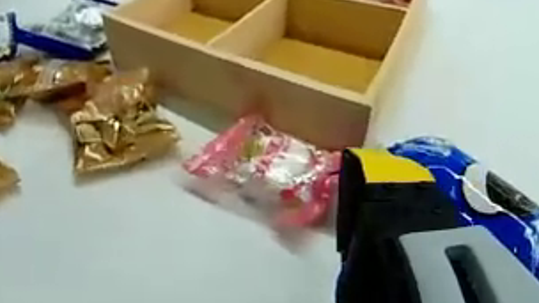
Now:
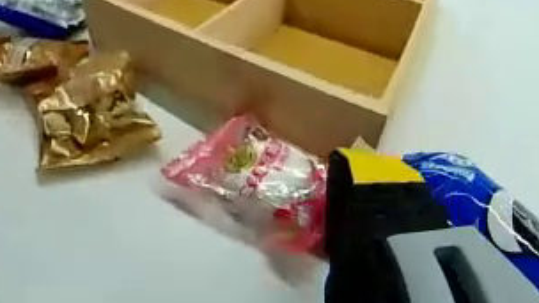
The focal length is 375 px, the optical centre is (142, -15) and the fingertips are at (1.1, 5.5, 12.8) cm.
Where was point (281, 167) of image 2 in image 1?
[285, 155]
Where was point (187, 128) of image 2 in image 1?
[202, 130]
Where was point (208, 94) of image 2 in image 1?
[219, 100]
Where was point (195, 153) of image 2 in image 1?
[211, 149]
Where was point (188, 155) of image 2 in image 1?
[205, 151]
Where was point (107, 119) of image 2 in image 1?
[132, 127]
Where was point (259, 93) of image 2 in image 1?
[264, 95]
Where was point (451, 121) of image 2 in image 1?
[438, 114]
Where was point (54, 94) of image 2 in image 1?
[84, 108]
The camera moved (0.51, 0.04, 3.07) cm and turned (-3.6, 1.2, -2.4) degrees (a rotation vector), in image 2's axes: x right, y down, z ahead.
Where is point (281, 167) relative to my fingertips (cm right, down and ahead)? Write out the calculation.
Match in image 1: (285, 155)
Lens distortion: significant, but it mostly cancels in the depth
With the camera's turn undone = (285, 155) rotated by (3.6, -1.2, 2.4) degrees = (266, 132)
Disparity in y = 132 - 167 = -35 px
Pixels from centre = 132 - (-15) = 147 px
Depth = (focal length * move down - pixels from centre * move ahead) / disparity = (375 * 0.04 - 147 * 3.07) / (-35) = (15 - 451.29) / (-35) = -436.29 / (-35) = 12.5 cm
Right of the camera ~ 5.4 cm
Down from the camera ~ 7.0 cm
Offset = (right, down, depth) - fingertips = (5.4, 7.0, 12.5) - (1.1, 5.5, 12.8) = (4.3, 1.5, -0.3) cm
Between the fingers? maybe
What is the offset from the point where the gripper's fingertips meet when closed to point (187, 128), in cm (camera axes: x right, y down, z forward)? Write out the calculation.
Match in image 1: (202, 130)
Lens distortion: too large to triangulate
Depth ~ 18.6 cm
Right of the camera ~ 2.3 cm
Down from the camera ~ 7.5 cm
Offset = (right, down, depth) - fingertips = (2.3, 7.5, 18.6) - (1.1, 5.5, 12.8) = (1.2, 2.0, 5.8) cm
Between the fingers? no
